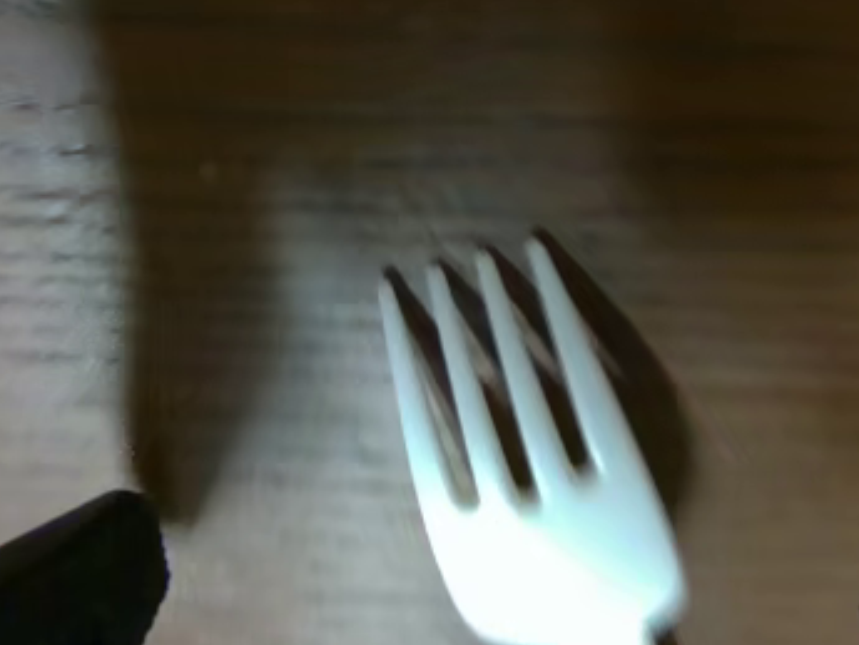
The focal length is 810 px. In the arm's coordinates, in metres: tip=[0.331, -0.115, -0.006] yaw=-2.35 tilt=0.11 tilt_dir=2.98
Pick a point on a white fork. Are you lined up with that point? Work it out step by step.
White fork: at (558, 559)
Going straight down, the gripper lands at: (508, 567)
Offset right in the image ≈ 0.006 m
Offset up in the image ≈ 0.006 m
Image right, in the arm's axes = (cos(yaw), sin(yaw)) = (cos(-2.35), sin(-2.35)) = (-0.703, -0.711)
Image up, in the arm's axes = (-sin(yaw), cos(yaw)) = (0.711, -0.703)
Move = offset right · image right + offset up · image up = 0.006 · (-0.703, -0.711) + 0.006 · (0.711, -0.703) = (0.000, -0.008) m
Goal = tip + move = (0.331, -0.115) + (0.000, -0.008) = (0.331, -0.123) m
Distance to move = √(0.000² + (-0.008)²) = 0.008 m
Lined up (within 0.02 m)? 0.008 < 0.02, so yes
